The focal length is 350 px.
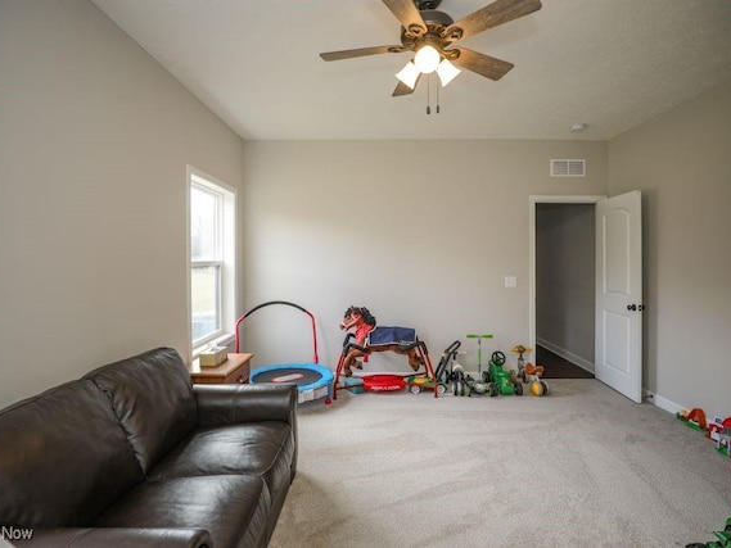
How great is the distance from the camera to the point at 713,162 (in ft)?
9.11

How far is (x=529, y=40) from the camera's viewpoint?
222 centimetres

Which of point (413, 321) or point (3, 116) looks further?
point (413, 321)

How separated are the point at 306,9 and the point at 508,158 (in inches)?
114

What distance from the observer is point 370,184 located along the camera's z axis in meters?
4.12

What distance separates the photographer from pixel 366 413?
326 cm

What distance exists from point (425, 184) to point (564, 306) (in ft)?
9.12

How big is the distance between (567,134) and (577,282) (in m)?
1.94

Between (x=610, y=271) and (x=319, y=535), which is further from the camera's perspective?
(x=610, y=271)

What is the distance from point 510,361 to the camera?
412 centimetres

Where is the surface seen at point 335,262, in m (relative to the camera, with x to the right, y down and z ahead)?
(-0.34, -0.14, 4.14)

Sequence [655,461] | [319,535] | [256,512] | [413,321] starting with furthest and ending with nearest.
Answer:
1. [413,321]
2. [655,461]
3. [319,535]
4. [256,512]

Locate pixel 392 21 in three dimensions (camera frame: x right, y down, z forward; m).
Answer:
(0.16, -1.50, 2.09)

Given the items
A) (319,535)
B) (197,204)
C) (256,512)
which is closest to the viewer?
(256,512)

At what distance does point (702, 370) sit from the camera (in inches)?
114

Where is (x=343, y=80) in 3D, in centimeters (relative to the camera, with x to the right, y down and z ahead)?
(-17, -151, 274)

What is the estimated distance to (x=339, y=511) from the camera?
1982 mm

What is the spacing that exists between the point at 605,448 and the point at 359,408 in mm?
2011

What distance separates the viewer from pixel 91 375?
67.2 inches

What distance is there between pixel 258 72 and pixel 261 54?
0.84 ft

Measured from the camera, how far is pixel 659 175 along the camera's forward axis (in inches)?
130

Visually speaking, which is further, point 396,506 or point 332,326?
point 332,326

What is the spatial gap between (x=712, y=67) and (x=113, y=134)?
4.05 metres
